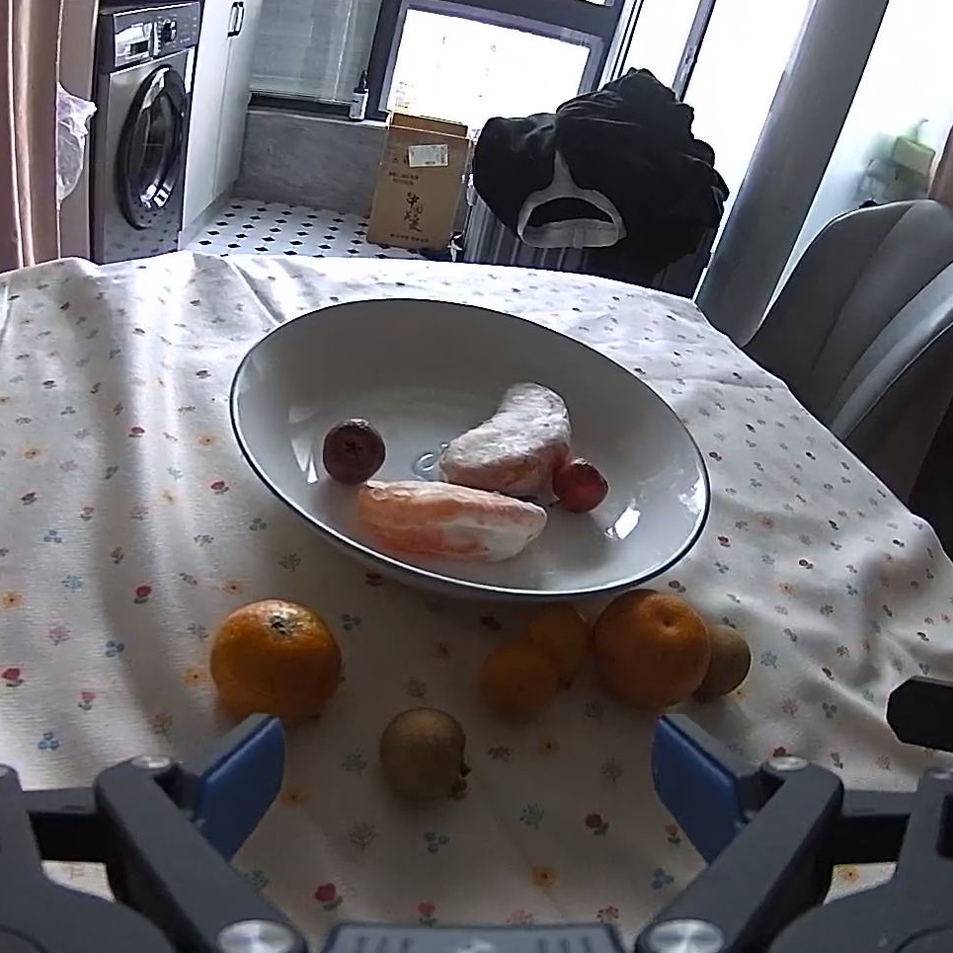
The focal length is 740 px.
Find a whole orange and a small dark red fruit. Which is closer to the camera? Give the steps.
Whole orange: at (648, 639), depth ≈ 24.3 cm
Small dark red fruit: at (352, 451), depth ≈ 29.3 cm
Depths: 24.3 < 29.3
Answer: whole orange
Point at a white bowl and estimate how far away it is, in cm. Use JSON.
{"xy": [418, 366], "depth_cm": 36.4}
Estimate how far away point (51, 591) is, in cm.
23.4
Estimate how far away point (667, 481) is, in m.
0.324
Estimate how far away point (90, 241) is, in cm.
143.2
